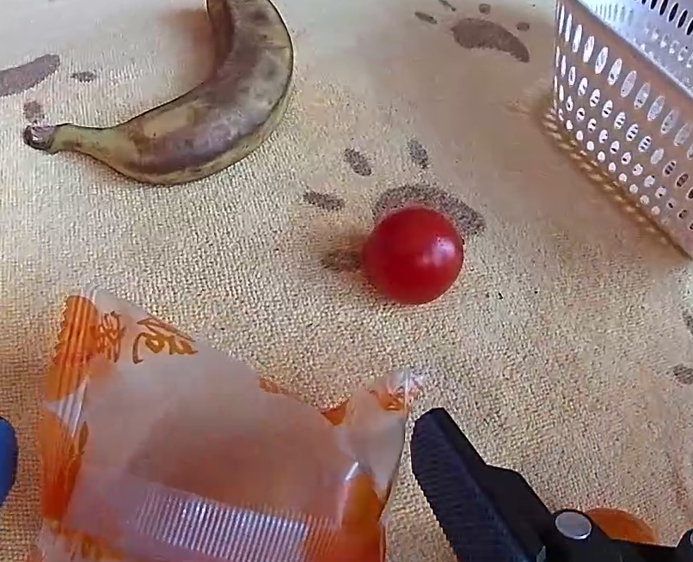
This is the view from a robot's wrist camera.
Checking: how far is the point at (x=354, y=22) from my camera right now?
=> 0.25 metres
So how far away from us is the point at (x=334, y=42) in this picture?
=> 0.24 metres
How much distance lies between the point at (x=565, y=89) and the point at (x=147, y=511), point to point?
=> 0.22 metres
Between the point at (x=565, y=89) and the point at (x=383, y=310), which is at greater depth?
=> The point at (x=565, y=89)
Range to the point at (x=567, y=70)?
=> 0.20 metres
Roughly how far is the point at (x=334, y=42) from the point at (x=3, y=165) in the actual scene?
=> 0.16 metres
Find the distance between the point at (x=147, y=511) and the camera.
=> 0.09 metres
